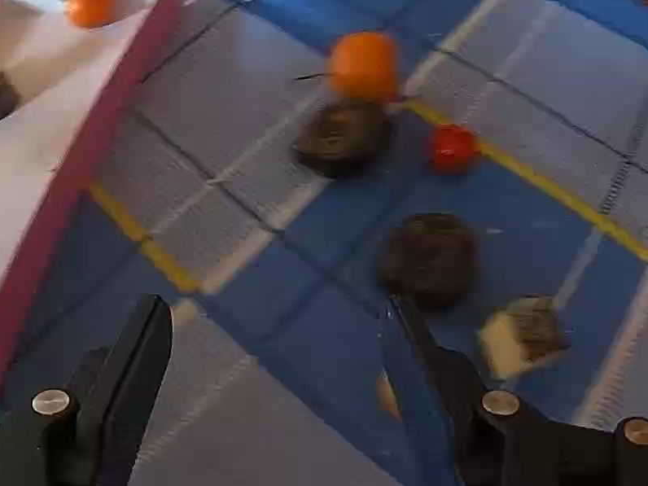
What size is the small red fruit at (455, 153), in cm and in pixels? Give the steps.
True size ≈ 2.4 cm
Edges: (455, 124), (455, 174)
Apparent size = 174 − 124 = 50 px
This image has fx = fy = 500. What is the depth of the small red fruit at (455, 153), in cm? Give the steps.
Depth = focal length × true size ÷ apparent size = 500 × 2.4 ÷ 50 = 24.0 cm
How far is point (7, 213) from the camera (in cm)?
25.7
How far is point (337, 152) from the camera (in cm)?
22.7
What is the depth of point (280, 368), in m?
0.20
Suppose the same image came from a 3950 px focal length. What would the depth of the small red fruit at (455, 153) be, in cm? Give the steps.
Depth = focal length × true size ÷ apparent size = 3950 × 2.4 ÷ 50 = 189.6 cm
